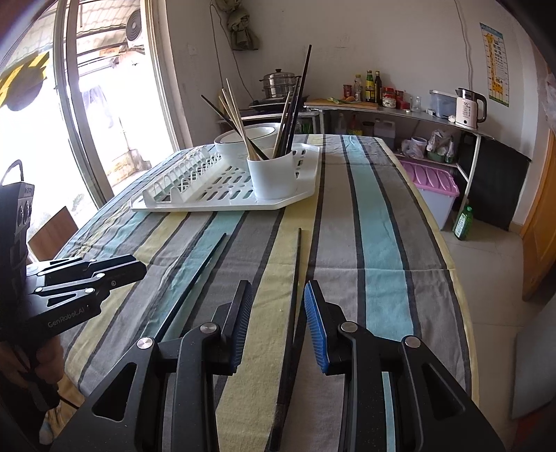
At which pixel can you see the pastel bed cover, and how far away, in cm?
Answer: not in this picture
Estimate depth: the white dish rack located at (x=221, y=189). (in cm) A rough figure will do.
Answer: approx. 37 cm
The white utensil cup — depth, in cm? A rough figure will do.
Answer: approx. 29 cm
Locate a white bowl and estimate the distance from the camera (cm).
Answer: (x=229, y=152), 37 cm
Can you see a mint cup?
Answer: no
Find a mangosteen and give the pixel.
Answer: not in view
